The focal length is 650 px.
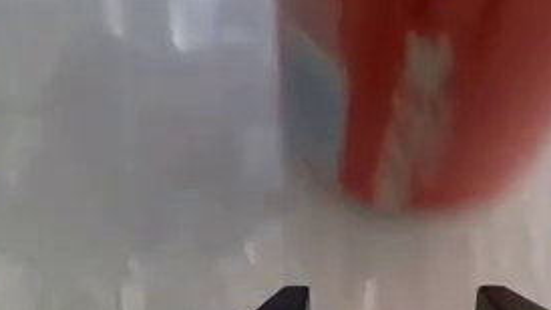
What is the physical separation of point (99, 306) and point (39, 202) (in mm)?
31

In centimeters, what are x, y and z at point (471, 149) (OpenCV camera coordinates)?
(4.0, -0.1, 12.9)

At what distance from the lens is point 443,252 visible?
5.82 inches

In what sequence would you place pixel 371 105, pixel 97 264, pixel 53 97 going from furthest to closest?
1. pixel 53 97
2. pixel 97 264
3. pixel 371 105

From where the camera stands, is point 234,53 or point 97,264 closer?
point 97,264

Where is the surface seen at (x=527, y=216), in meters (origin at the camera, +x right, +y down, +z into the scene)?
(0.061, 0.015, 0.152)

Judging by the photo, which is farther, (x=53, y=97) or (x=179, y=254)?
(x=53, y=97)

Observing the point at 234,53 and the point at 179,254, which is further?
the point at 234,53

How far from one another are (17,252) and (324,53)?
8.4cm

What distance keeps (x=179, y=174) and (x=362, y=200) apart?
0.146 ft

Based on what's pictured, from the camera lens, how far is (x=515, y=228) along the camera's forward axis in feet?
0.493

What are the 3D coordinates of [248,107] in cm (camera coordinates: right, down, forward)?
(-0.6, -1.2, 17.0)

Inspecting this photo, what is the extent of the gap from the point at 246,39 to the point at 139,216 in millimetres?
58

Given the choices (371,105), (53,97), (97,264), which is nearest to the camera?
(371,105)

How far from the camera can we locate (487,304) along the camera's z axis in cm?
9.5

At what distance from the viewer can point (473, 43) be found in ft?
0.347

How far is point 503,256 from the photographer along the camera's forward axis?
0.147 m

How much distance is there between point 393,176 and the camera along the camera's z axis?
13.9cm

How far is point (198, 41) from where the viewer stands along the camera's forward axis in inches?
7.16

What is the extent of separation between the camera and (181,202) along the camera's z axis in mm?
157

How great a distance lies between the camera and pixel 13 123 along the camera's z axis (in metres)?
0.169

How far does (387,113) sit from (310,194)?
0.039m

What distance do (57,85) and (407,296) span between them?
104 millimetres
